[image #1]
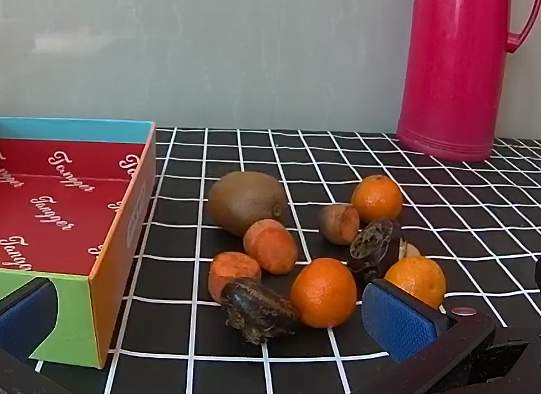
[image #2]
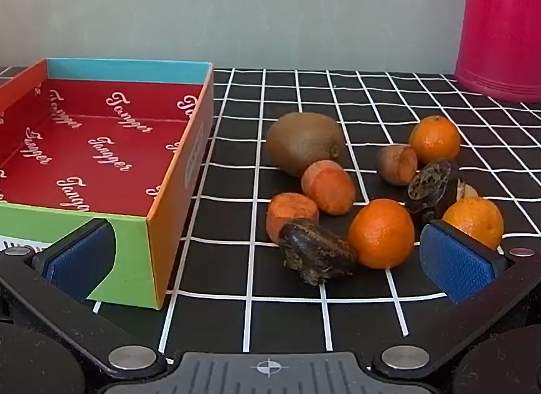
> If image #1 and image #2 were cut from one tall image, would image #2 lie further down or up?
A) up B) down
B
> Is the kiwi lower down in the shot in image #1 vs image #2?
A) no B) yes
B
